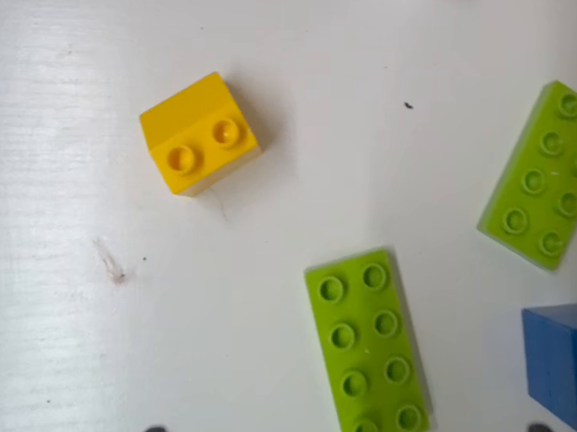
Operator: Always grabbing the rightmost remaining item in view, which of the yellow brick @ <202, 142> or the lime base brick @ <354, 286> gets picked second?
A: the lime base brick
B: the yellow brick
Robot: B
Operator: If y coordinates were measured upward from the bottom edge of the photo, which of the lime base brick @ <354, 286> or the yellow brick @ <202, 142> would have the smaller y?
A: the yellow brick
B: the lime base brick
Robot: B
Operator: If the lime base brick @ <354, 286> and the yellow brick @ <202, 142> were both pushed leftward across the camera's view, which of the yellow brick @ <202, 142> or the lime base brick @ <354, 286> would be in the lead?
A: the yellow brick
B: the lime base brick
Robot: A
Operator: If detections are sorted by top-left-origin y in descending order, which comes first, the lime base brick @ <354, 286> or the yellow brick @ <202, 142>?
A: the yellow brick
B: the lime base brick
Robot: B
